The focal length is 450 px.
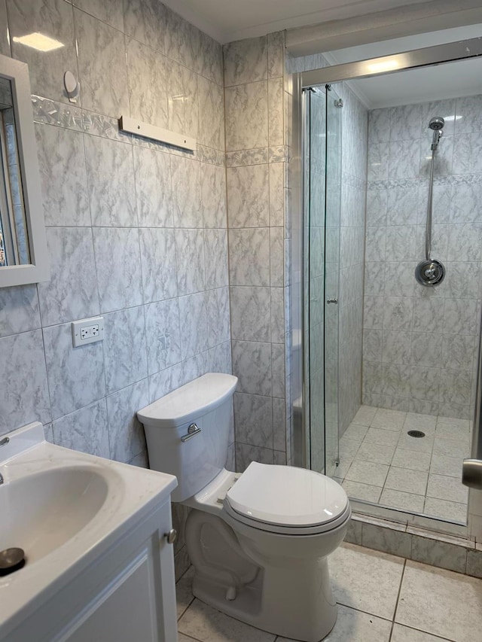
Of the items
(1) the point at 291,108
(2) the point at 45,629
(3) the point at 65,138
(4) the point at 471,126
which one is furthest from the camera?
(4) the point at 471,126

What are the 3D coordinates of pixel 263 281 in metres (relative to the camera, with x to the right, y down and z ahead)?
(0.11, -0.19, 2.17)

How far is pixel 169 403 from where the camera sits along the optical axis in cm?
175

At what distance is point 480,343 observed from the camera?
1917 mm

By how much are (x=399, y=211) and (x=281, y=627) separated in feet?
8.84

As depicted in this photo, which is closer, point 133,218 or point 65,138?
point 65,138

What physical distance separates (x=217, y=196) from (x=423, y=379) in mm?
2180

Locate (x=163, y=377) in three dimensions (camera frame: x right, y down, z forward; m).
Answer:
(-0.31, 0.23, 1.82)

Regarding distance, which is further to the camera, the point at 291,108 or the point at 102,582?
the point at 291,108

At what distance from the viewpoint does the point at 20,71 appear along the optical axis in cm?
115

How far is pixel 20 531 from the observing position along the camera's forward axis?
1100mm

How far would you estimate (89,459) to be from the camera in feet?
4.00

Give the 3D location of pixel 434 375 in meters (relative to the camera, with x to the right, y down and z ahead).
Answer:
(1.42, 0.40, 3.32)

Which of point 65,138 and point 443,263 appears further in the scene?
point 443,263

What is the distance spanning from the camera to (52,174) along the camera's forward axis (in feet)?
4.25

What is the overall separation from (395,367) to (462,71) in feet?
6.52

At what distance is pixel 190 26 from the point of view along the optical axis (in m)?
1.86

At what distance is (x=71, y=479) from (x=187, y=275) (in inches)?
39.3

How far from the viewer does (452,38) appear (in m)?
2.12

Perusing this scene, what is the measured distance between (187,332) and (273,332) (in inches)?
17.7

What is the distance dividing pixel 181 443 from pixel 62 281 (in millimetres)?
722

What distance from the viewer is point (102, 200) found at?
1.48 m

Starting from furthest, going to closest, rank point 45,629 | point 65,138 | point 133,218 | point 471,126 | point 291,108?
point 471,126
point 291,108
point 133,218
point 65,138
point 45,629
